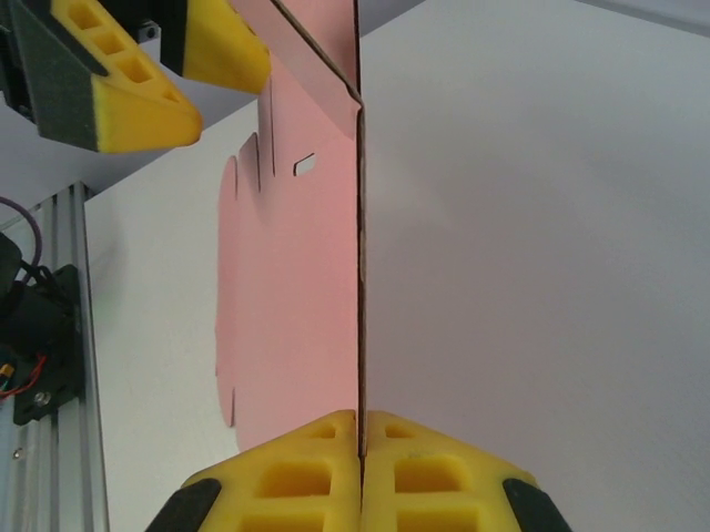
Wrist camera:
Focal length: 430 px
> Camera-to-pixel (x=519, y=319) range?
31.8 cm
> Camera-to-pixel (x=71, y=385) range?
41.7 cm
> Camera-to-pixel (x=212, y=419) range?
35.5 cm
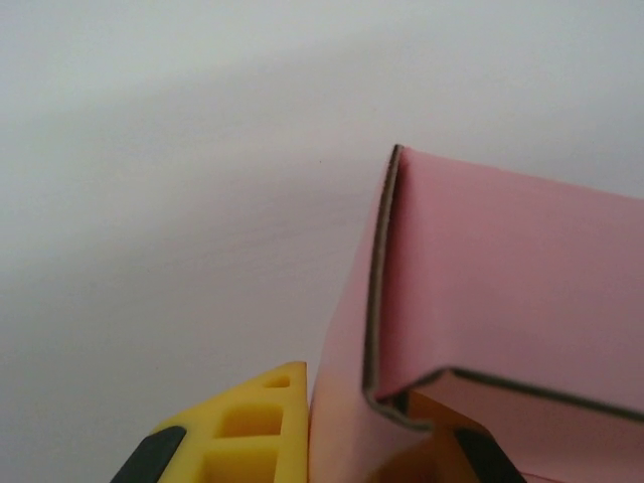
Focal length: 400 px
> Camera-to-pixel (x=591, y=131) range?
16.5 cm
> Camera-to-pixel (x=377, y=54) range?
17.5 cm
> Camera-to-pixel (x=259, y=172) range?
15.7 cm
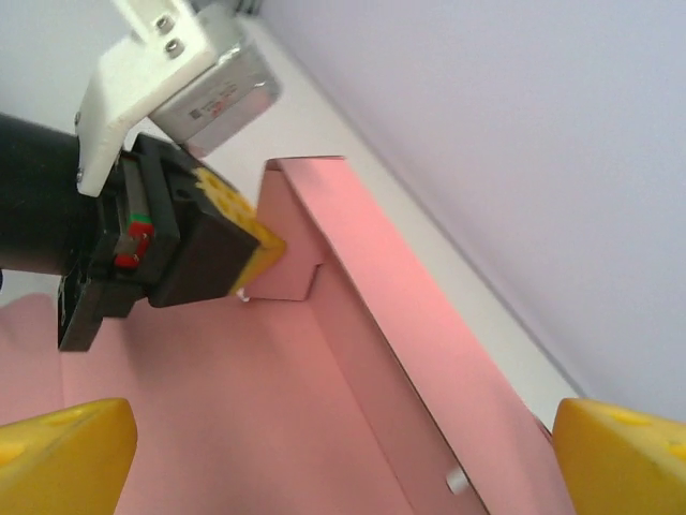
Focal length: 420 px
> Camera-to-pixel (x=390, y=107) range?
64.0 cm
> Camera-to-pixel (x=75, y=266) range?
16.1 cm
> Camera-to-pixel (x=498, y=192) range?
56.2 cm
